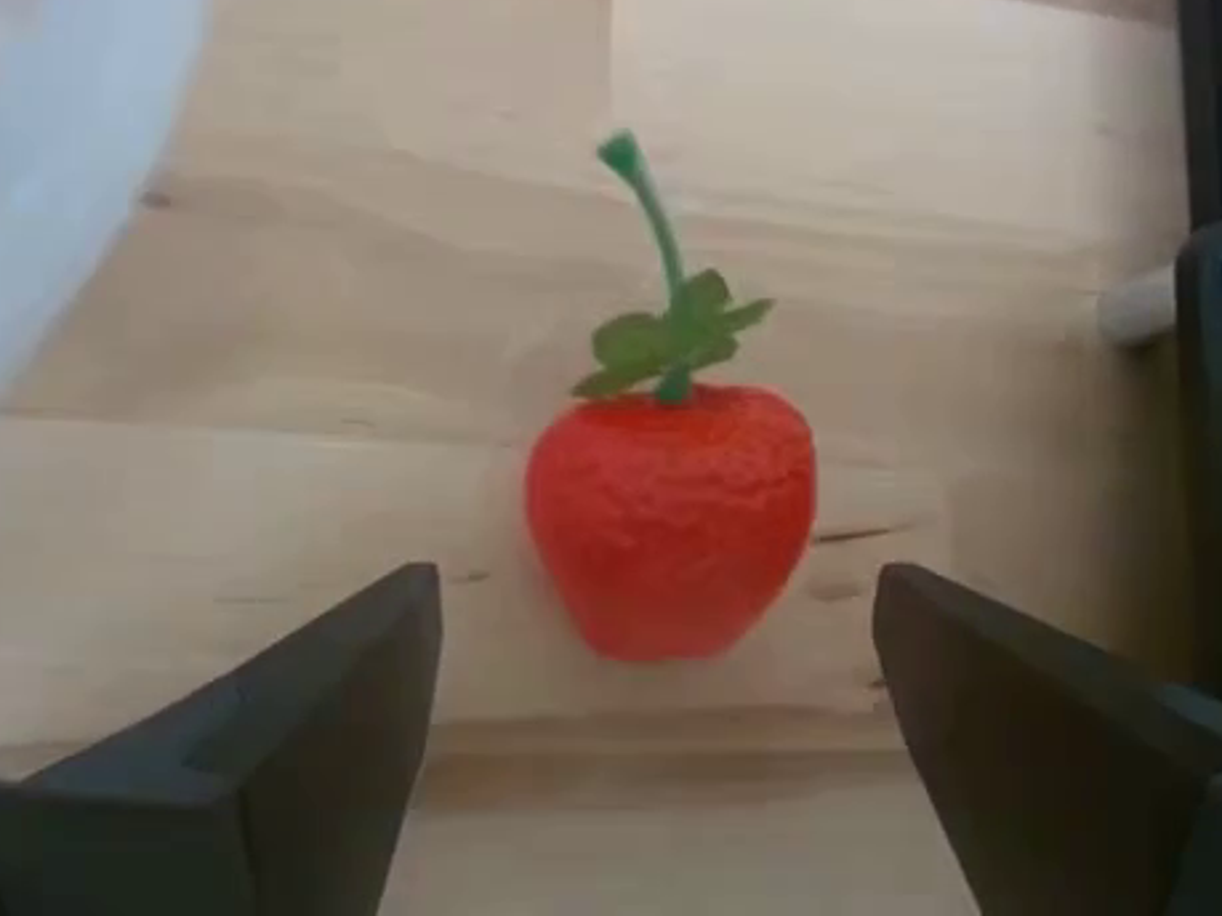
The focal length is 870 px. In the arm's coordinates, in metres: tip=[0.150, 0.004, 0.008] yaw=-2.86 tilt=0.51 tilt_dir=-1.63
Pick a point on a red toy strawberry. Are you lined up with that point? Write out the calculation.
Red toy strawberry: pixel (669, 475)
Going straight down, the gripper lands at: (672, 585)
Gap right in the picture ≈ -0.002 m
Gap up in the picture ≈ 0.014 m
Picture right, in the arm's axes = (cos(yaw), sin(yaw)) = (cos(-2.86), sin(-2.86)) = (-0.961, -0.278)
Picture up, in the arm's axes = (-sin(yaw), cos(yaw)) = (0.278, -0.961)
Move = gap right * picture right + gap up * picture up = -0.002 * (-0.961, -0.278) + 0.014 * (0.278, -0.961) = (0.006, -0.013) m
New position = tip + move = (0.150, 0.004) + (0.006, -0.013) = (0.156, -0.009) m
Length of the move = sqrt(0.006^2 + (-0.013)^2) = 0.014 m
Lined up (within 0.02 m)? 0.014 < 0.02, so yes
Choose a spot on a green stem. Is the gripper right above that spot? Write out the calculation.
Green stem: pixel (677, 379)
Going straight down, the gripper lands at: (672, 585)
Gap right in the picture ≈ 0.001 m
Gap up in the picture ≈ 0.027 m
Picture right, in the arm's axes = (cos(yaw), sin(yaw)) = (cos(-2.86), sin(-2.86)) = (-0.961, -0.278)
Picture up, in the arm's axes = (-sin(yaw), cos(yaw)) = (0.278, -0.961)
Move = gap right * picture right + gap up * picture up = 0.001 * (-0.961, -0.278) + 0.027 * (0.278, -0.961) = (0.007, -0.026) m
New position = tip + move = (0.150, 0.004) + (0.007, -0.026) = (0.157, -0.022) m
Length of the move = sqrt(0.007^2 + (-0.026)^2) = 0.027 m
Lined up (within 0.02 m)? 0.027 >= 0.02, so no
